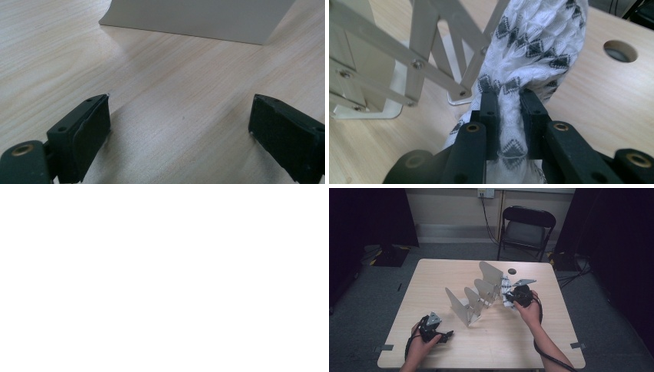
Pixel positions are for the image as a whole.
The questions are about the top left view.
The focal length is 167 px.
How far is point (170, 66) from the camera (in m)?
0.13
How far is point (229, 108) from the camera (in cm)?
11.0
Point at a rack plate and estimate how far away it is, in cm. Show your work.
Location: (199, 17)
Edges: (99, 22), (279, 22)
Size in the image = 279 − 99 = 180 px
True size ≈ 14.2 cm
Distance = focal length × true size / size in the image = 167 × 14.2 / 180 = 13.2 cm
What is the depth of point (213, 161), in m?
0.10
